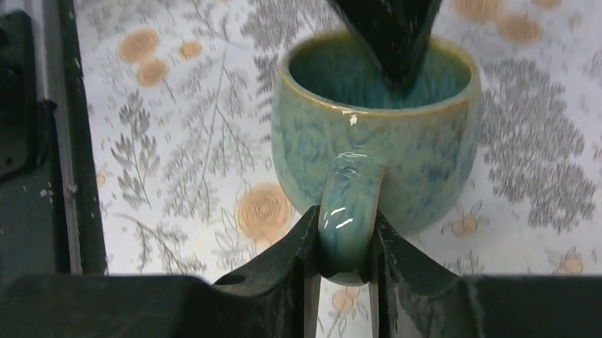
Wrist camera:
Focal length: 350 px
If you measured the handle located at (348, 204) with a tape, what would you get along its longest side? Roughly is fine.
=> 5 cm
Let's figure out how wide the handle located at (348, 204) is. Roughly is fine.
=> 2 cm
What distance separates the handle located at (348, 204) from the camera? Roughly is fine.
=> 12 cm
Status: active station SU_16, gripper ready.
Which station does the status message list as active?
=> The active station is SU_16.
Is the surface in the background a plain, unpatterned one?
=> No, it has a printed plant-like pattern.
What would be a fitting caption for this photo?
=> Black gripper fingers hold a blue-green glazed cup by its handle above a floral-patterned surface.
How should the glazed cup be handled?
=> Grip gently and avoid knocking it.
